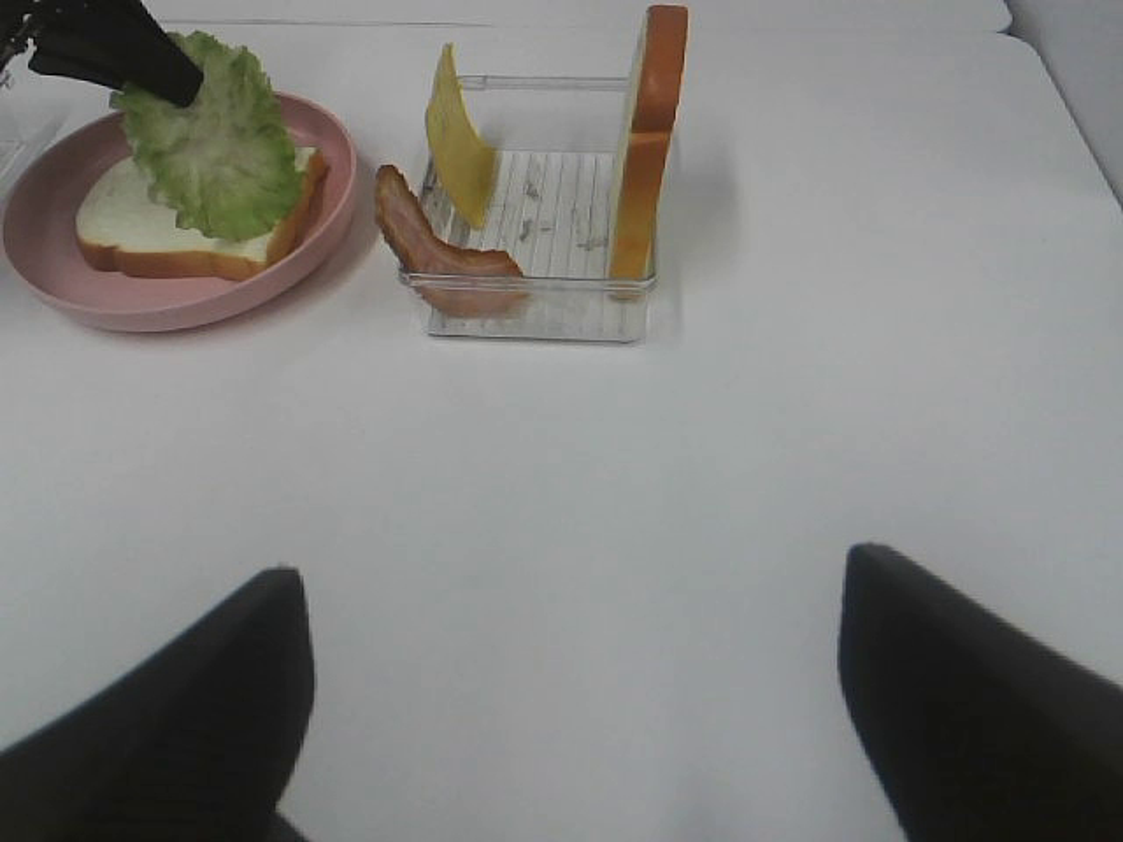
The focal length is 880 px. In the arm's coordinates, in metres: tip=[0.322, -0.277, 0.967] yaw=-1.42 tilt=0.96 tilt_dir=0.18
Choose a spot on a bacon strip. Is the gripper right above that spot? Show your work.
Bacon strip: pixel (423, 253)
Going straight down, the gripper lands: below the image
Offset right in the image: about -0.071 m
Offset up in the image: about 0.269 m
Image right, in the arm's axes = (cos(yaw), sin(yaw)) = (cos(-1.42), sin(-1.42)) = (0.150, -0.989)
Image up, in the arm's axes = (-sin(yaw), cos(yaw)) = (0.989, 0.150)
Move = offset right * image right + offset up * image up = -0.071 * (0.150, -0.989) + 0.269 * (0.989, 0.150) = (0.255, 0.111) m
Goal = tip + move = (0.322, -0.277) + (0.255, 0.111) = (0.577, -0.166) m
Length of the move = sqrt(0.255^2 + 0.111^2) = 0.278 m
Lined up (within 0.02 m)? 0.278 >= 0.02, so no
